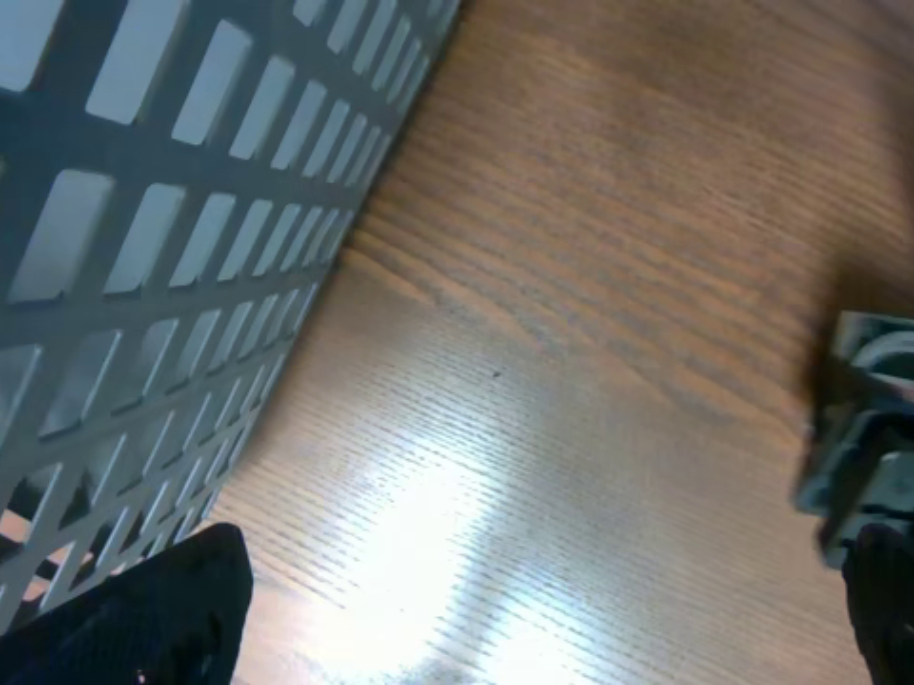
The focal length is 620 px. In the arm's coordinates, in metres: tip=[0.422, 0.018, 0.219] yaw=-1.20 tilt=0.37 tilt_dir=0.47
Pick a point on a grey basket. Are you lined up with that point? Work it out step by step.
Grey basket: pixel (162, 132)
Where the gripper would land: (556, 370)
Gap right in the picture ≈ -0.076 m
Gap up in the picture ≈ 0.074 m
Picture right, in the arm's axes = (cos(yaw), sin(yaw)) = (cos(-1.20), sin(-1.20)) = (0.362, -0.932)
Picture up, in the arm's axes = (-sin(yaw), cos(yaw)) = (0.932, 0.362)
Move = gap right × picture right + gap up × picture up = -0.076 × (0.362, -0.932) + 0.074 × (0.932, 0.362) = (0.041, 0.098) m
New position = tip + move = (0.422, 0.018) + (0.041, 0.098) = (0.463, 0.116) m
Distance to move = √(0.041² + 0.098²) = 0.106 m
Lined up (within 0.02 m)? 0.106 ≥ 0.02, so no
